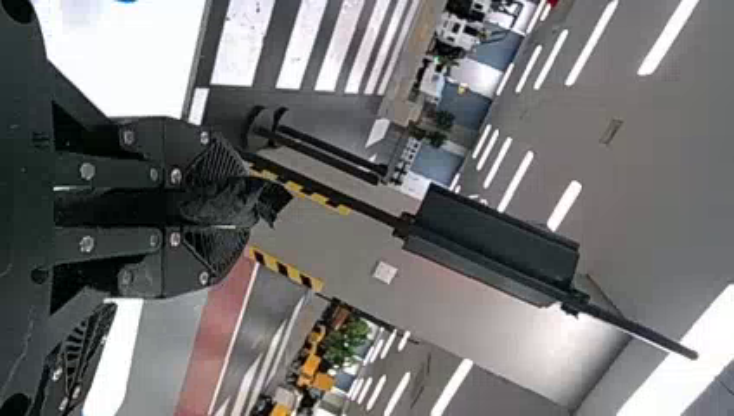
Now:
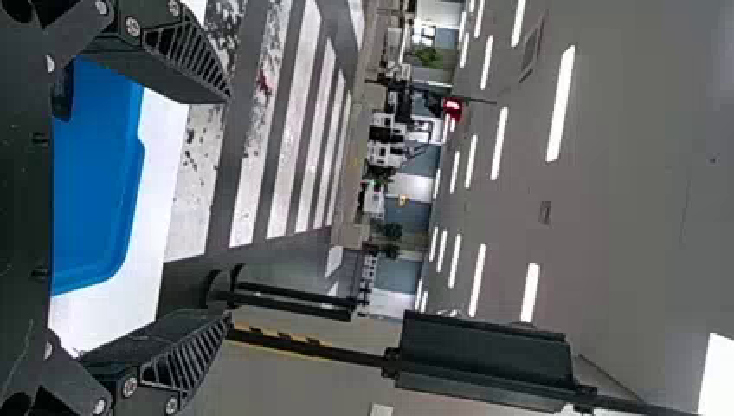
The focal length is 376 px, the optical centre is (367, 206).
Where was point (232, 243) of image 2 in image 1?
[280, 84]
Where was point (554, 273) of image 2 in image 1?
[595, 195]
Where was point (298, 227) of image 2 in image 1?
[349, 88]
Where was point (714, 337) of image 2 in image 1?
[729, 287]
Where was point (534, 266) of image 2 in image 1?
[576, 183]
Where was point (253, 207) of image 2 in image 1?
[307, 51]
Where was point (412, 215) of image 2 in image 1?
[468, 108]
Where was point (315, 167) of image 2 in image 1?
[379, 26]
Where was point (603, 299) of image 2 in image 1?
[634, 230]
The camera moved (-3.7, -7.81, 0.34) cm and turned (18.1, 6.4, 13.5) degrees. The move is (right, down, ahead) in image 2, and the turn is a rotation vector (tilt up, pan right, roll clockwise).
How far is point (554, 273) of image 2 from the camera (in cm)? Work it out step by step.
In image 1: (595, 195)
Lens distortion: small
Without the rotation = (595, 195) rotated by (-18.1, -6.4, -13.5) degrees = (550, 265)
Shift in y = 265 - 273 = -8 px, too small to triangulate
Depth by eye ≈ 364.6 cm
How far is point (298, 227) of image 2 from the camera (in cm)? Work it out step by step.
In image 1: (349, 88)
Lens distortion: small
Without the rotation = (349, 88) rotated by (-18.1, -6.4, -13.5) degrees = (296, 221)
Shift in y = 221 - 227 = -6 px, too small to triangulate
Depth by eye ≈ 419.8 cm
